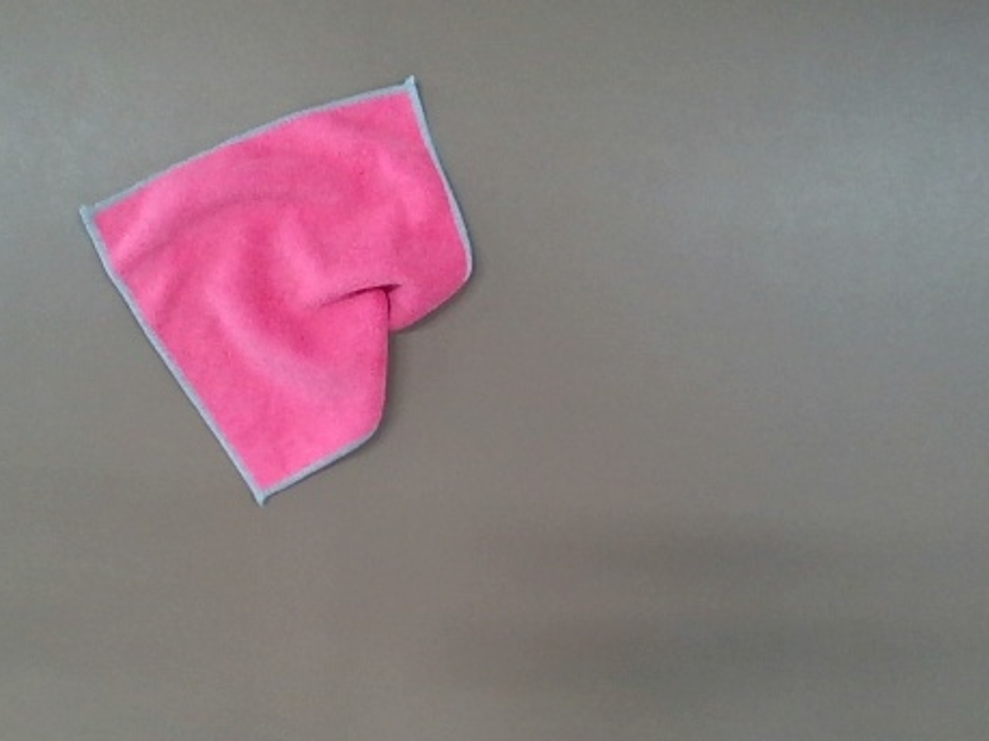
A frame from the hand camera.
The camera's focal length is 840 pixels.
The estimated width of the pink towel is 0.221 m.
